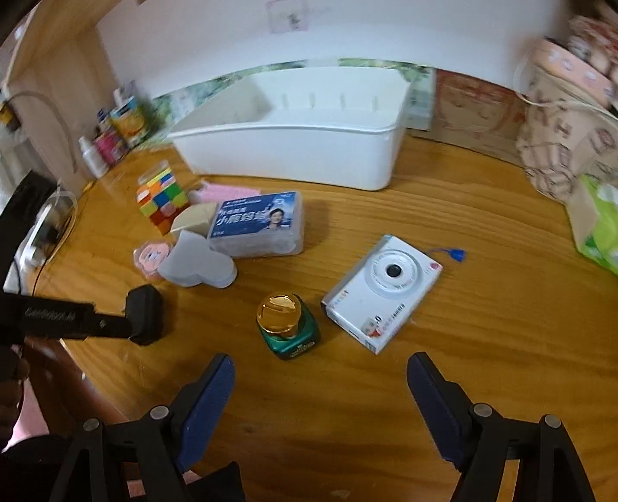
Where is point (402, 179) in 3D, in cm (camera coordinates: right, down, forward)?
(10.9, -8.7, 29.9)

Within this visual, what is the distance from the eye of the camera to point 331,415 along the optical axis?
16.1cm

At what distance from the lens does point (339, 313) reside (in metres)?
0.187

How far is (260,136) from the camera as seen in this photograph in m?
0.274

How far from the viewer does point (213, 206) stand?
0.282m

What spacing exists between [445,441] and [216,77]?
64.3 cm

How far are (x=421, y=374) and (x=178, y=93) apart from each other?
2.358 ft

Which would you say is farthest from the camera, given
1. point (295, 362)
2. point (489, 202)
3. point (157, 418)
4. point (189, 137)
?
point (189, 137)

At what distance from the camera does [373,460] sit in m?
0.135

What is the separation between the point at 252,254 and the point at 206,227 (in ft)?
0.216

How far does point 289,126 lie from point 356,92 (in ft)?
0.788

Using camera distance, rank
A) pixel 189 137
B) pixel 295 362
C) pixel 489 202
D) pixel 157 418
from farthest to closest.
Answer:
1. pixel 189 137
2. pixel 489 202
3. pixel 295 362
4. pixel 157 418

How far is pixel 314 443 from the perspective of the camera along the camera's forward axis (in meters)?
0.149

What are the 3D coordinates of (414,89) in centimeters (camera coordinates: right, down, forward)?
(16.6, -27.3, 36.0)

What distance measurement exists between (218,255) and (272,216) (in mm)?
63

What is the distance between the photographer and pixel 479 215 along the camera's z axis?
0.821 feet

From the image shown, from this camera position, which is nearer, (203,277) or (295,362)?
(295,362)

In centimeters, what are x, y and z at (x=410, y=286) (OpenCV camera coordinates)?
(7.5, 2.5, 18.7)

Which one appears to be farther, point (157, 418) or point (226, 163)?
point (226, 163)

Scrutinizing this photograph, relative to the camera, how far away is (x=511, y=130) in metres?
0.327

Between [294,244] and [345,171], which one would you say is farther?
[345,171]

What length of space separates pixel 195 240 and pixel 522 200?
38.9cm

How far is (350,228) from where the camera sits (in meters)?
0.263
